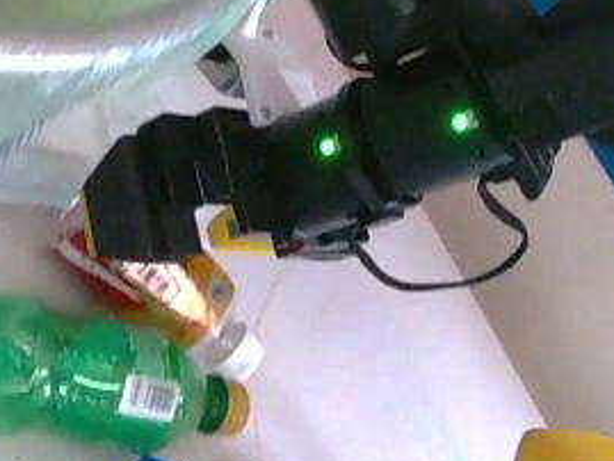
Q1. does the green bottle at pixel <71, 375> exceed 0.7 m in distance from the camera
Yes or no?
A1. no

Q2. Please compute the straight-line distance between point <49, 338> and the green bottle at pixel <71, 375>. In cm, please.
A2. about 1.9 cm

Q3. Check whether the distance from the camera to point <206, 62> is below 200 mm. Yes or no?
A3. no

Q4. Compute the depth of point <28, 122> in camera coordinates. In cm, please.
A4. about 16.7 cm

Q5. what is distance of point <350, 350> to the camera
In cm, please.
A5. about 64.2 cm

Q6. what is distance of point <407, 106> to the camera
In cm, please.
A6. about 36.0 cm

